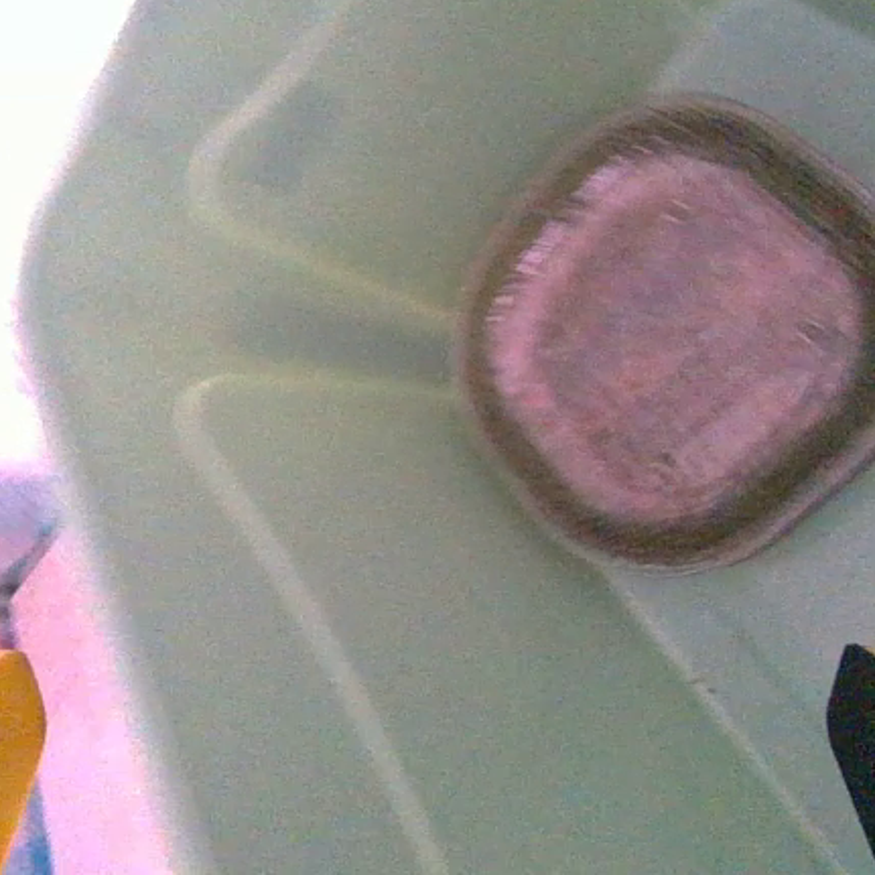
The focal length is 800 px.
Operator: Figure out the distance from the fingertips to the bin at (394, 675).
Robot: About 118mm
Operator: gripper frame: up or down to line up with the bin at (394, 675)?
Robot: Down
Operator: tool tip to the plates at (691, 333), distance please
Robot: About 211mm
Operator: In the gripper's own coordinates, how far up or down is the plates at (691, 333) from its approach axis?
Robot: Down: 31mm
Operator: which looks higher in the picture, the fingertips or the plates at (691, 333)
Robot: The plates at (691, 333)
